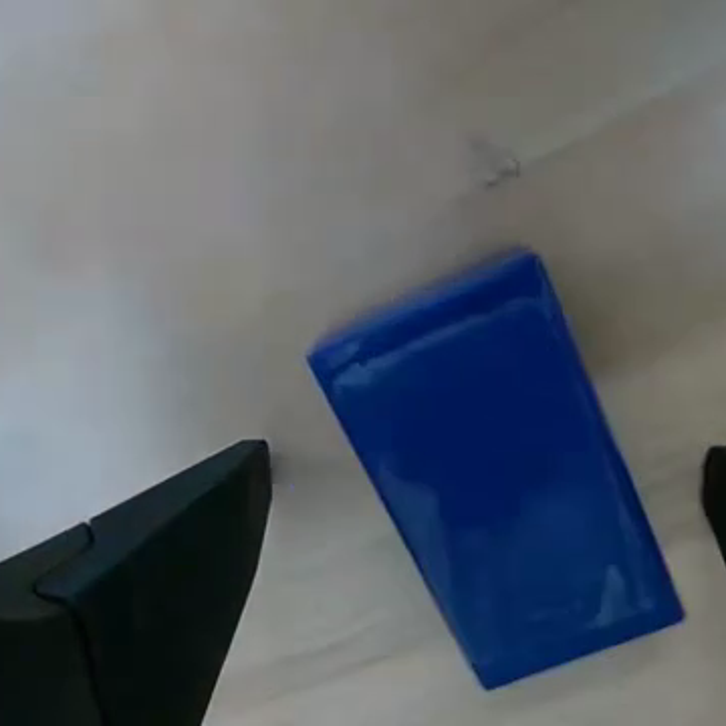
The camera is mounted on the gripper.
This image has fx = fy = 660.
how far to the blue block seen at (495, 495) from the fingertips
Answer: 1.9 cm
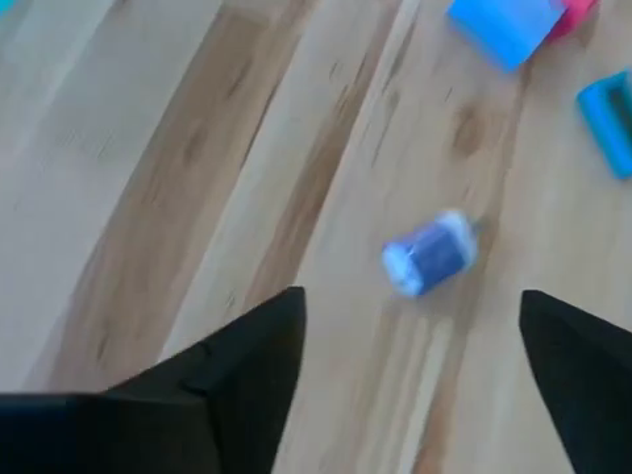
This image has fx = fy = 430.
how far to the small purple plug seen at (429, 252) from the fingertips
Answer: 9.7 cm
